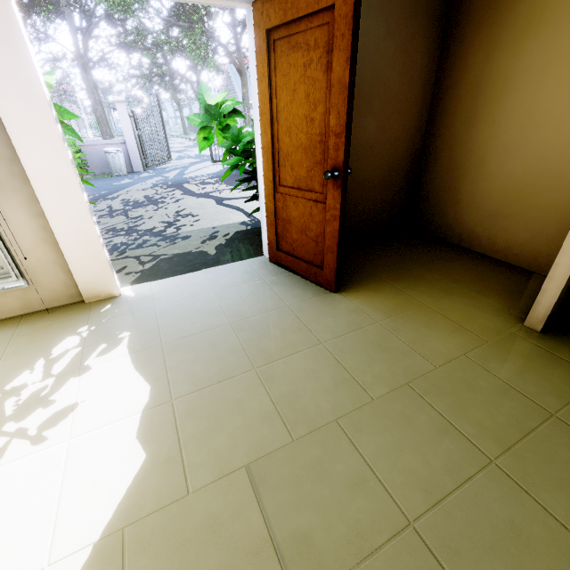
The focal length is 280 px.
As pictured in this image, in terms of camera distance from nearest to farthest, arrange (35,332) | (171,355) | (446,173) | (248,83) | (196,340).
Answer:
(171,355) → (196,340) → (35,332) → (446,173) → (248,83)

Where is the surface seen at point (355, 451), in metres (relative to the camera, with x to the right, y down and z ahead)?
(0.33, 0.78, 1.33)

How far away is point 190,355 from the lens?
1913 millimetres

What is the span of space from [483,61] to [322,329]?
9.86 feet

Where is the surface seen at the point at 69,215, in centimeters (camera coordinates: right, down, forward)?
(-166, -54, 219)

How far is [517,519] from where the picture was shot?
1.09m

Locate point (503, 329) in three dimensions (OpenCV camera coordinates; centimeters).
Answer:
(157, 32, 205)

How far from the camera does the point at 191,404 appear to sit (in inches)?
62.2

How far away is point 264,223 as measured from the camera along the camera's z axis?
10.0ft

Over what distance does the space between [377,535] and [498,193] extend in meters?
3.16

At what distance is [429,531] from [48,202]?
9.65 ft

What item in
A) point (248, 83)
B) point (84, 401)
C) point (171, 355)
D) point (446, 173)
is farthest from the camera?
point (248, 83)

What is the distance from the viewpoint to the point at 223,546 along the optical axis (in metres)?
1.05

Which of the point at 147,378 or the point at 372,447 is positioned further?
the point at 147,378

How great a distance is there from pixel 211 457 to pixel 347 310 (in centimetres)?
143

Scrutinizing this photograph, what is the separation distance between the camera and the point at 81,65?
26016 mm

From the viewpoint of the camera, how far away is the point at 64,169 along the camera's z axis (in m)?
2.06

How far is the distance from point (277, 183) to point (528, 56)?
7.76 ft

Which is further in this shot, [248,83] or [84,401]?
[248,83]

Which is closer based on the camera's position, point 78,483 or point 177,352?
point 78,483

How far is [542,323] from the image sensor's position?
1.98 meters

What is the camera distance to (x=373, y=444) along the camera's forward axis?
4.45 feet

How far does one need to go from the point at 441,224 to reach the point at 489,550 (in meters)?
3.26
